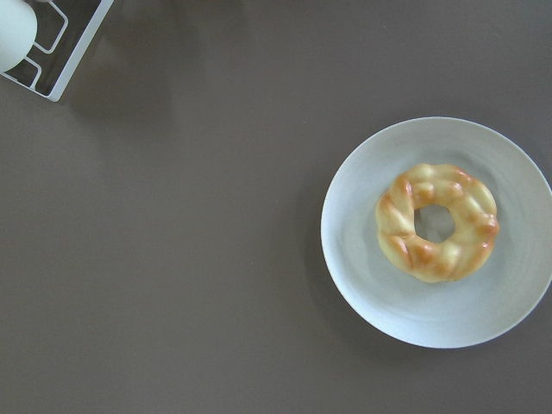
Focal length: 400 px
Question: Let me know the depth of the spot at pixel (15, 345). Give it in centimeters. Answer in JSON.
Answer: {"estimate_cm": 41.4}

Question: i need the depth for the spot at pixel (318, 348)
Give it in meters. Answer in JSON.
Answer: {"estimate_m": 0.377}

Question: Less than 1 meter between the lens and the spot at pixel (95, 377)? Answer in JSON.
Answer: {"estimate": true}

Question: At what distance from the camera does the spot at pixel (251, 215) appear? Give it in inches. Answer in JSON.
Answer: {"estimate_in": 15.6}

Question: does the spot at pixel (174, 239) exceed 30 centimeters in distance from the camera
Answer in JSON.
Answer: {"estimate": true}

